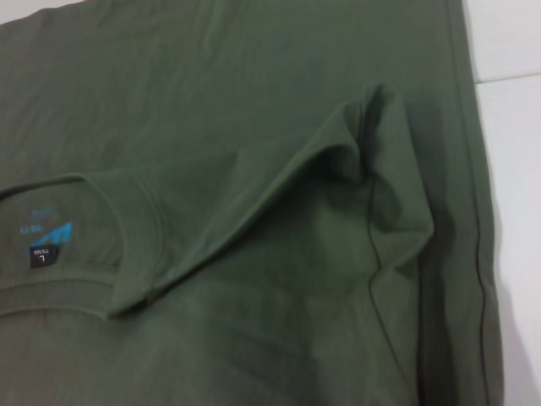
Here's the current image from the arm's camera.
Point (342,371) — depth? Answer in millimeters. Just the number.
222
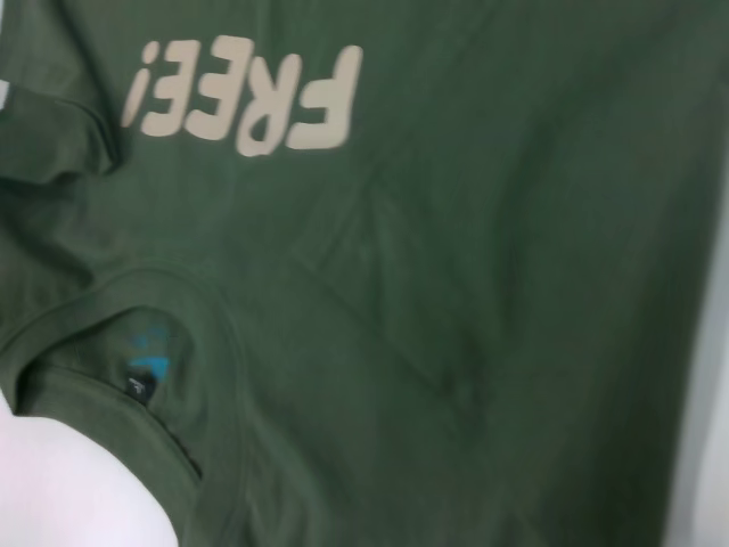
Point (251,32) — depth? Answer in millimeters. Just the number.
350
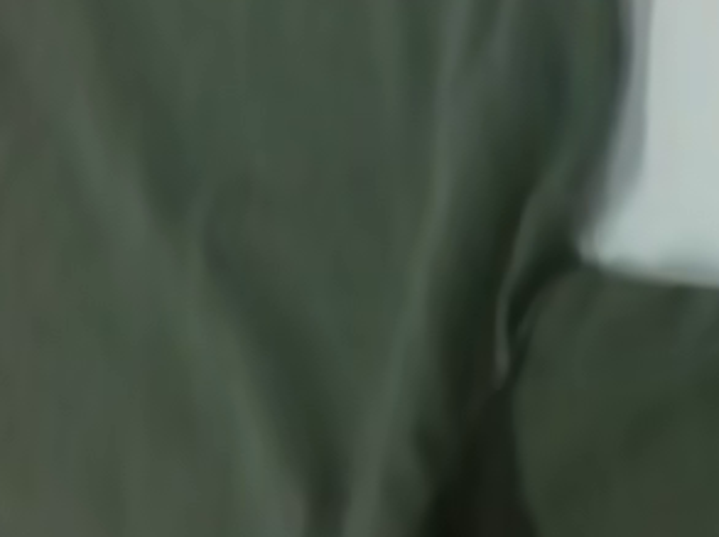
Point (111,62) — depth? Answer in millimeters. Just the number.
418
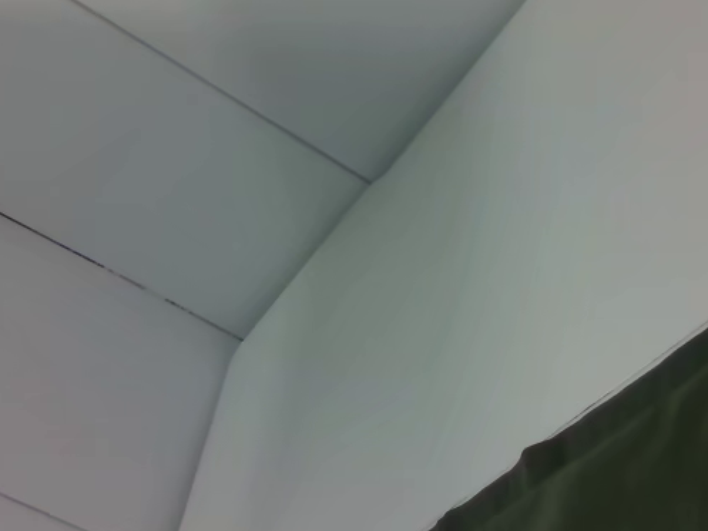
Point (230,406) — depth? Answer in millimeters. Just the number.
1173
